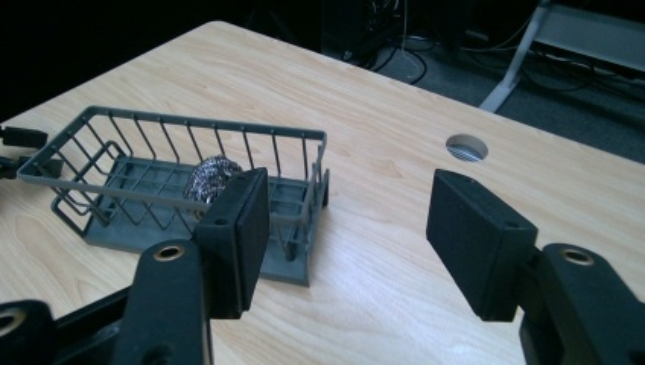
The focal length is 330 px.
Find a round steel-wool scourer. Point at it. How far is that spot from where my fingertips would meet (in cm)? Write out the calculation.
Where the fingertips would meet: pixel (348, 201), depth ~ 11.2 cm
Round steel-wool scourer: pixel (209, 178), depth ~ 24.8 cm
Forward = object depth - fingertip depth = 24.8 - 11.2 = 13.6 cm
Right of the fingertips ~ -9.3 cm
Down from the fingertips ~ -0.9 cm
Total distance = sqrt(forward**2 + right**2 + down**2) = sqrt(13.6**2 + (-9.3)**2 + (-0.9)**2) = 16.5 cm
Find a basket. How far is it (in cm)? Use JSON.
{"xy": [137, 160], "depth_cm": 35.2}
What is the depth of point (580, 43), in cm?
128.0
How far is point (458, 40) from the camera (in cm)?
143.4
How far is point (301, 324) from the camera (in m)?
0.272
